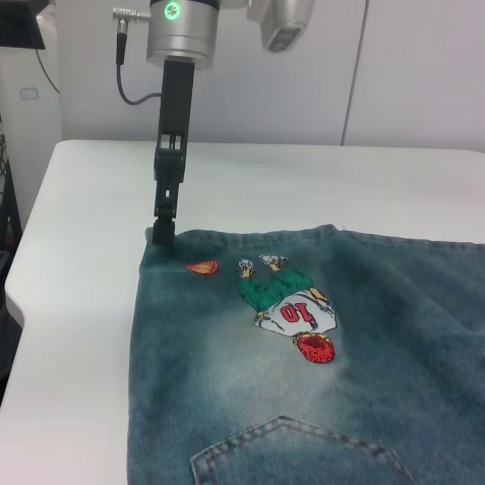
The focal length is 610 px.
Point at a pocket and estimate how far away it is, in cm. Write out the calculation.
Position in the image: (285, 451)
Opposite edges: (201, 451), (393, 451)
Apparent span = 393 − 201 = 192 px
Actual span ≈ 11.8 cm
Distance = focal length × actual span ÷ apparent span = 610 × 11.8 ÷ 192 = 37.5 cm
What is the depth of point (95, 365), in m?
0.443
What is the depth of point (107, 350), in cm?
45.9
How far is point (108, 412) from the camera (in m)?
0.403
